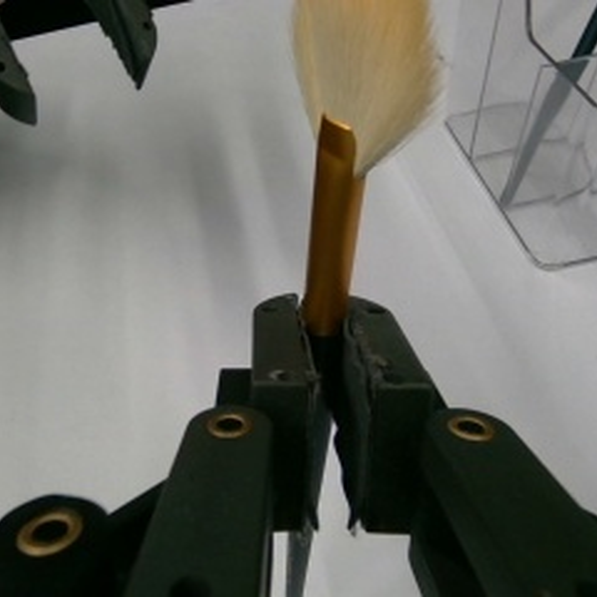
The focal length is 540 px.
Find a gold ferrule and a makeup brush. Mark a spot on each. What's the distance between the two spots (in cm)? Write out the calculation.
Gold ferrule: pixel (339, 185), depth: about 8.3 cm
Makeup brush: pixel (364, 48), depth: about 7.8 cm
Difference across the image: about 1.9 cm
Depth difference = 8.3 - 7.8 = 0.5 cm
Total distance = sqrt(difference across the image^2 + depth difference^2) = sqrt(1.9^2 + 0.5^2) = 2.0 cm
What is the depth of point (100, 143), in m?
0.365
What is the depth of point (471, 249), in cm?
26.7
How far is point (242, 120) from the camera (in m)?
0.359
